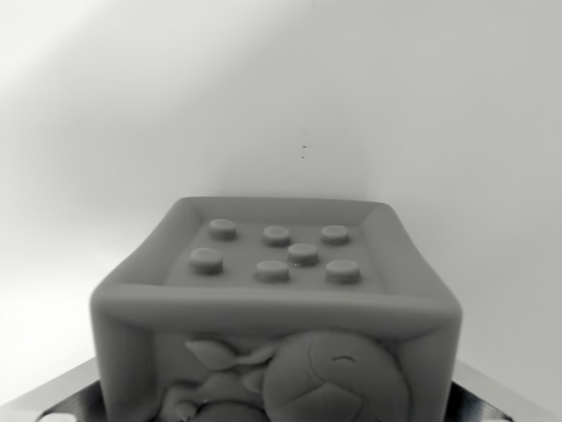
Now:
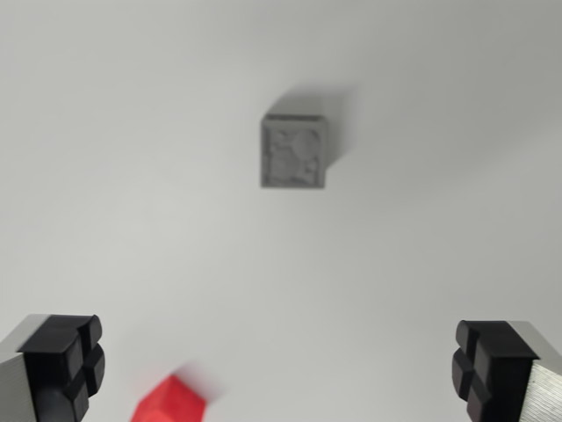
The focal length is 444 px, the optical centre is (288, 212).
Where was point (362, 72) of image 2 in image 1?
[520, 52]
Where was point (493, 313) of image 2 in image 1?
out of view
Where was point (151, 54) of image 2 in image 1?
out of view
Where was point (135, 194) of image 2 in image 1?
out of view
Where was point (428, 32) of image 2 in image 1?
out of view
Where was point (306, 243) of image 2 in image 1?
out of view
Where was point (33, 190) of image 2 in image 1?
out of view
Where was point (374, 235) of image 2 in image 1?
out of view
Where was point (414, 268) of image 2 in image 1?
out of view
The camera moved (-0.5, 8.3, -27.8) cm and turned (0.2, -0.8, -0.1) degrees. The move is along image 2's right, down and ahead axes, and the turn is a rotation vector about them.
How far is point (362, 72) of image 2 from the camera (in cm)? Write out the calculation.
In image 1: (520, 52)
Lens distortion: small
Corrected for the turn = (520, 52) rotated by (-0.2, 0.8, 0.1) degrees = (528, 53)
Disparity in x = 528 - 362 = 166 px
Pixels from centre = 528 - 288 = 240 px
Depth = (focal length * move right - pixels from centre * move ahead) / disparity = (444 * (-0.5) - 240 * (-27.8)) / 166 = (-222 - (-6672)) / 166 = 6450 / 166 = 38.9 cm
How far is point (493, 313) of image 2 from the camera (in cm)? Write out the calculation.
In image 1: out of view, so can't triangulate
Depth by eye ~ 45.7 cm
